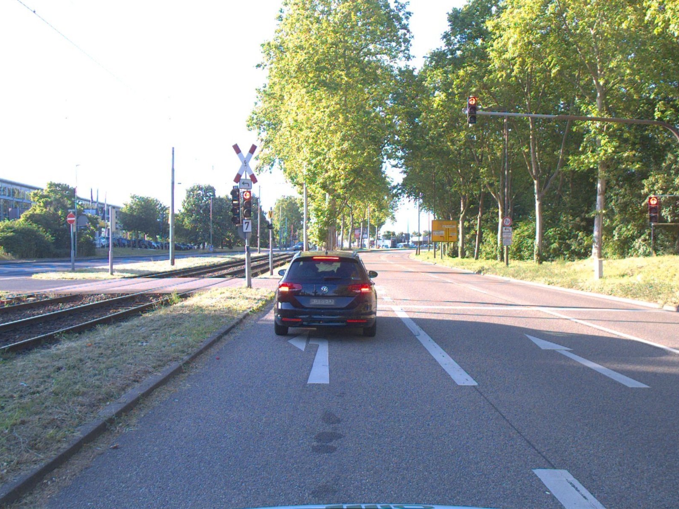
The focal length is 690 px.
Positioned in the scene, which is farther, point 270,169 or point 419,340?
point 270,169

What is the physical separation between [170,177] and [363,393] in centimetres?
4402

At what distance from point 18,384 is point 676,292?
63.7ft

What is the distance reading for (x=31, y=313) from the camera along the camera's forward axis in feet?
56.5

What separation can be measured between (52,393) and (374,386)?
11.1 ft

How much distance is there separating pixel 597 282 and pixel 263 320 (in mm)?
16351

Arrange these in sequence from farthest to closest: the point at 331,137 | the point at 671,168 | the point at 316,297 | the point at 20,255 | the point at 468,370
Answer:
the point at 20,255
the point at 331,137
the point at 671,168
the point at 316,297
the point at 468,370

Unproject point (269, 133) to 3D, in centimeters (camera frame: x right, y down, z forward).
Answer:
(-603, -989, 5876)

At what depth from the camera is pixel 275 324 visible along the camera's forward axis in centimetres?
1378

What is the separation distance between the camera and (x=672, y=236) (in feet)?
143

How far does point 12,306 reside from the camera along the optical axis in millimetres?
19593

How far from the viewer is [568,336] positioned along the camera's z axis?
41.0 feet

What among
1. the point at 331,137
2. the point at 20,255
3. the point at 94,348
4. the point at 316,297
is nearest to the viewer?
the point at 94,348

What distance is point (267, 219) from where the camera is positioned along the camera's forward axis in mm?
34104

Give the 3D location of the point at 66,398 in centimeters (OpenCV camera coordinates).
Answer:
(-249, 125, 627)

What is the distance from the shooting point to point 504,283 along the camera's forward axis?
31.0 metres

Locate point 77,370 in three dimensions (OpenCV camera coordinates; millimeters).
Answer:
(-2819, 1198, 7411)

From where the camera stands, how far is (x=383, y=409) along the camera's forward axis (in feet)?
22.1

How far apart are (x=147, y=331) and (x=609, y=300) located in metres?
15.3

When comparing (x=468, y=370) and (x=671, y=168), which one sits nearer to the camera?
(x=468, y=370)

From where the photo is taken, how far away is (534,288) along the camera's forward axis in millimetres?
27780

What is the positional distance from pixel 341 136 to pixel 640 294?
23.0m

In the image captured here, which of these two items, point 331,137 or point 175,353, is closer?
point 175,353
